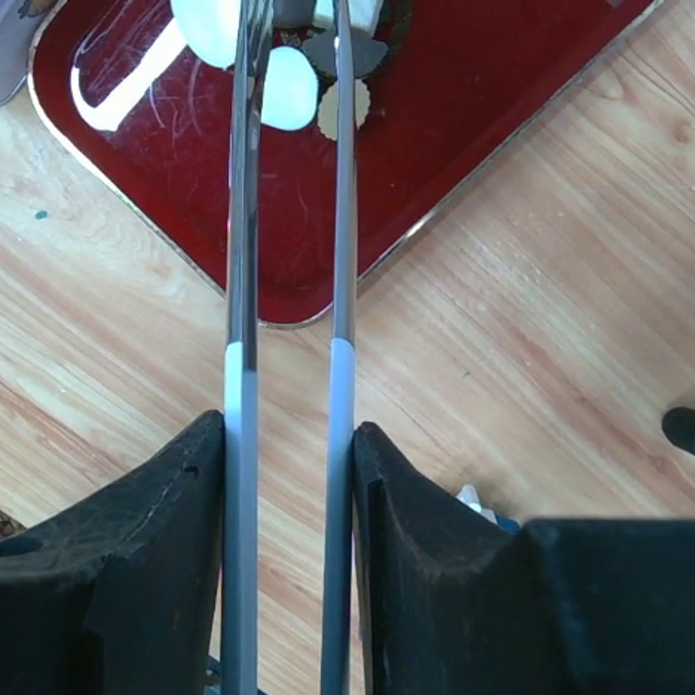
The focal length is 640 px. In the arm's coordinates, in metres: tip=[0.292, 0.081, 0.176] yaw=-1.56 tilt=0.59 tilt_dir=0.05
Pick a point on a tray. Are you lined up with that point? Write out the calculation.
Tray: pixel (484, 60)
Where the gripper would land: (314, 296)
Offset right in the picture ≈ 0.073 m
Offset up in the picture ≈ 0.100 m
Picture right, in the arm's axes = (cos(yaw), sin(yaw)) = (cos(-1.56), sin(-1.56)) = (0.011, -1.000)
Picture up, in the arm's axes = (-sin(yaw), cos(yaw)) = (1.000, 0.011)
Move = offset right * picture right + offset up * picture up = 0.073 * (0.011, -1.000) + 0.100 * (1.000, 0.011) = (0.101, -0.072) m
New position = tip + move = (0.292, 0.081) + (0.101, -0.072) = (0.393, 0.009) m
Length of the move = sqrt(0.101^2 + (-0.072)^2) = 0.124 m
Lined up (within 0.02 m)? 0.124 >= 0.02, so no
